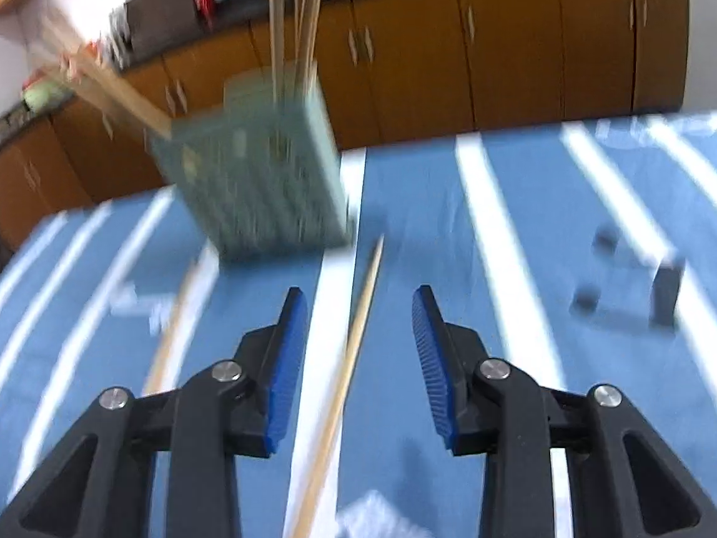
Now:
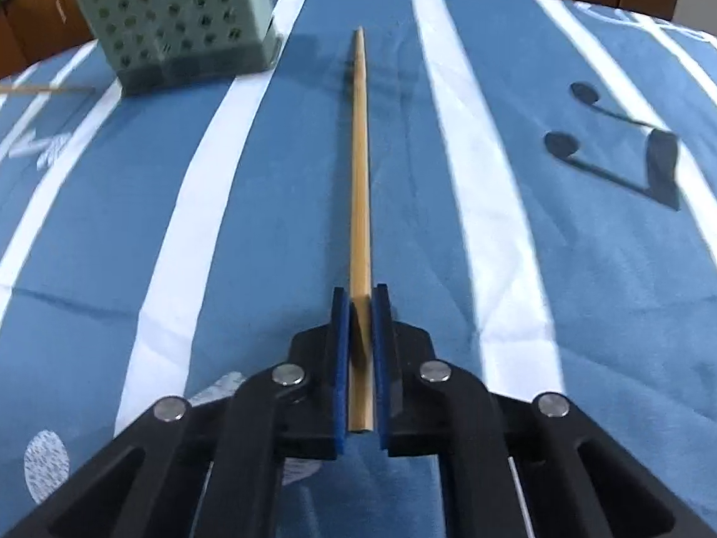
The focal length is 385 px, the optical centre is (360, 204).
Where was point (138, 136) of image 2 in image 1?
[247, 308]
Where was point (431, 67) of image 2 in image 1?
[483, 237]
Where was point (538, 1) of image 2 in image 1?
[564, 139]
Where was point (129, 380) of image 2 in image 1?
[288, 504]
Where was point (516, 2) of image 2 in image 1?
[546, 145]
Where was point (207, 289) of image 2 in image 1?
[340, 439]
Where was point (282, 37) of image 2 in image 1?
[356, 212]
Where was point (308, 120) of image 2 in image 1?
[394, 300]
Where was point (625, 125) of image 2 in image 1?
[636, 271]
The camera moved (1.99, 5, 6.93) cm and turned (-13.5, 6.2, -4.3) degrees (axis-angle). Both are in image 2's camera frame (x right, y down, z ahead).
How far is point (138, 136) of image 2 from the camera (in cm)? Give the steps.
In image 1: (247, 308)
Lens distortion: too large to triangulate
Depth by eye ~ 21.4 cm
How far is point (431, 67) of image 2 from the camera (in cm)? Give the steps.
In image 1: (483, 237)
Lens distortion: too large to triangulate
Depth by eye ~ 23.4 cm
